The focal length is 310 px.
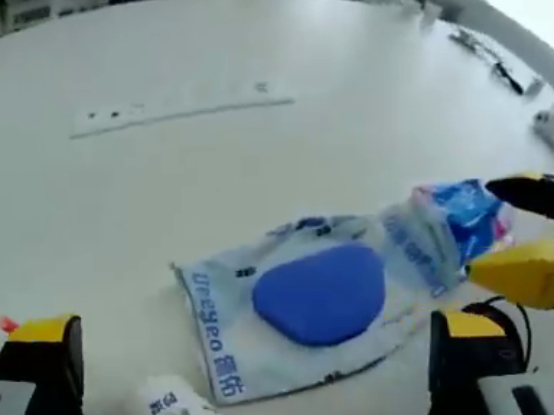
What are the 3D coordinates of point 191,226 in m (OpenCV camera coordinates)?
(-0.073, 0.017, 0.255)

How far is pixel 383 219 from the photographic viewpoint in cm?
28.0

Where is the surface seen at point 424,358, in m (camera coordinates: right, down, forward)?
(0.124, 0.125, 0.211)

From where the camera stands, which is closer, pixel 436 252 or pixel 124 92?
pixel 436 252

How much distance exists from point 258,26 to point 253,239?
51.3cm

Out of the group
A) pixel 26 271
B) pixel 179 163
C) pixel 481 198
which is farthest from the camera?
pixel 481 198

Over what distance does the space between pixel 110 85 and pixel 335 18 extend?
24.11 inches

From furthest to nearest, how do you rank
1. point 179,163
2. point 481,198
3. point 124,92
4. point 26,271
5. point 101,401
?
point 124,92 > point 481,198 > point 179,163 > point 26,271 > point 101,401

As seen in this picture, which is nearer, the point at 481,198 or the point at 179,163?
the point at 179,163

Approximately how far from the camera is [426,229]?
0.261 m

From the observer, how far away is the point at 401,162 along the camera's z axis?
0.353 metres

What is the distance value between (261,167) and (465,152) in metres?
0.318

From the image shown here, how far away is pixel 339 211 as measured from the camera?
0.291 meters

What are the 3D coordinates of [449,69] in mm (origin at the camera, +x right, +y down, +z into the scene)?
(437, -328, 618)

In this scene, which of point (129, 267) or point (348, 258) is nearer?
point (129, 267)

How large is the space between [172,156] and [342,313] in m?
0.222

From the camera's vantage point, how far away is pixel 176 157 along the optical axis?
0.984 ft

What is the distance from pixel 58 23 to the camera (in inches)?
20.92

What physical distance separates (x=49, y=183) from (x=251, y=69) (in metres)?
0.328

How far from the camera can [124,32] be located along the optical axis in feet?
1.625

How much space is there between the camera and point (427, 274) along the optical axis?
0.798 feet

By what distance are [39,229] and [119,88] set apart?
0.785 feet

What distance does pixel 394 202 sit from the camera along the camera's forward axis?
0.309 metres
